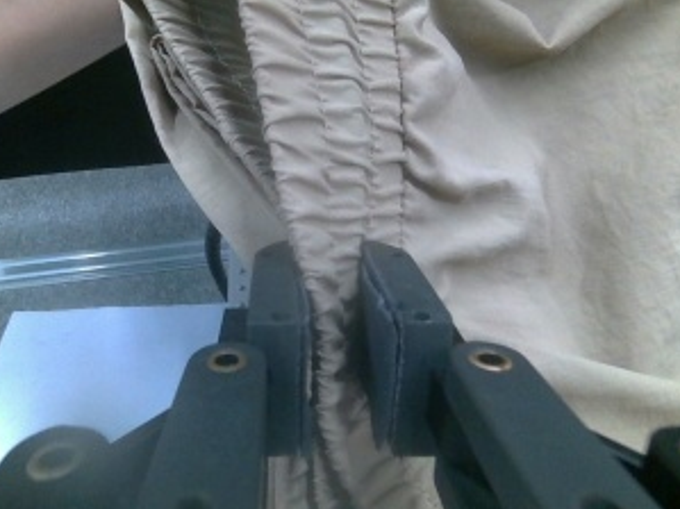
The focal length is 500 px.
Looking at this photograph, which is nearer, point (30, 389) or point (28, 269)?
point (30, 389)

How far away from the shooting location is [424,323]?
74mm

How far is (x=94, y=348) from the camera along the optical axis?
0.705 ft

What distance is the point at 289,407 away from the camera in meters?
0.07

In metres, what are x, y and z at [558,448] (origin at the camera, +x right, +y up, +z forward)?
(0.022, -0.020, 0.054)

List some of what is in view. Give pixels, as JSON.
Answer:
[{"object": "garment", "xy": [533, 187]}]

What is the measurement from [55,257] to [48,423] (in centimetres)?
108.2

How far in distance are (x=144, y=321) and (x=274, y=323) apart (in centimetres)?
17.5

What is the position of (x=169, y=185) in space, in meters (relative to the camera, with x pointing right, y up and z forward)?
(-0.459, 0.187, 1.286)

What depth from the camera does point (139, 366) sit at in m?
0.21

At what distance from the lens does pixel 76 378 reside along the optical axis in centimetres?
20.5

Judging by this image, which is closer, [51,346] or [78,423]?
[78,423]

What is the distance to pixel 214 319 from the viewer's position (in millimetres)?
231

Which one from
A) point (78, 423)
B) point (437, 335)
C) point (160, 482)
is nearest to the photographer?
point (160, 482)

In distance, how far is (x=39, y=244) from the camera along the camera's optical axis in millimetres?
1140

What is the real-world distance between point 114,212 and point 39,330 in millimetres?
1101

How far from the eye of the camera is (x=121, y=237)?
1167 mm

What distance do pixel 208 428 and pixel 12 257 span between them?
1306 mm
